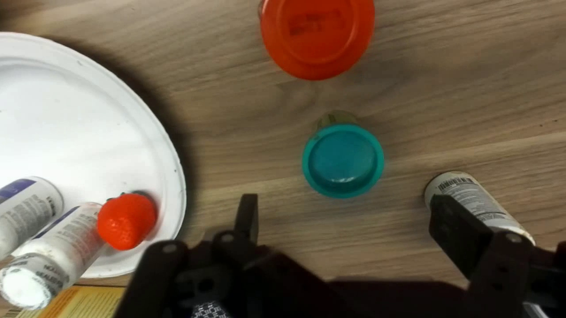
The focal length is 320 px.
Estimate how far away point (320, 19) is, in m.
0.121
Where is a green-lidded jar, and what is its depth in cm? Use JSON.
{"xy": [343, 161], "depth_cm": 20.8}
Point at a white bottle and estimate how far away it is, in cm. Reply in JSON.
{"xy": [473, 199], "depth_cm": 21.7}
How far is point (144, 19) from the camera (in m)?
0.228
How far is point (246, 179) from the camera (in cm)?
27.4
